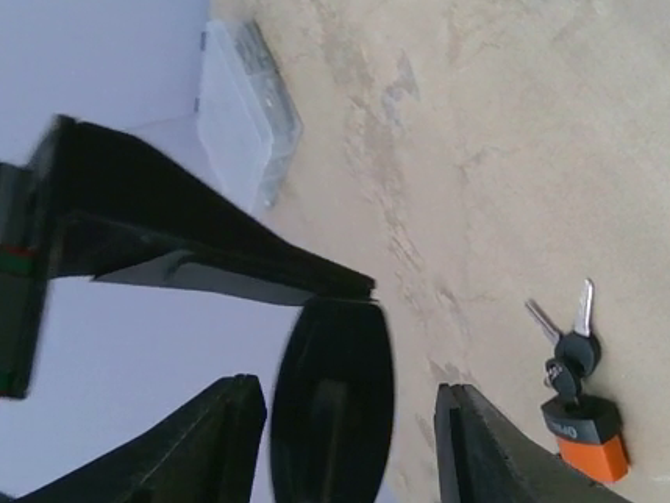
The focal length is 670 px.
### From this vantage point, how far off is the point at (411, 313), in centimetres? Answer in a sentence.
It's 54.6 centimeters away.

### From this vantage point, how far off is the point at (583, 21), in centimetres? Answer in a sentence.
It's 29.6 centimeters away.

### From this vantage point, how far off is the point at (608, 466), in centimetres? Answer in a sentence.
It's 34.7 centimeters away.

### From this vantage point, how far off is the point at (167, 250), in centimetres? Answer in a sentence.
It's 16.2 centimeters away.

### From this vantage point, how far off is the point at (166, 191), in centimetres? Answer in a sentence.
It's 15.8 centimeters away.

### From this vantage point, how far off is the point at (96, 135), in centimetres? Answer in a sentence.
It's 15.3 centimeters away.

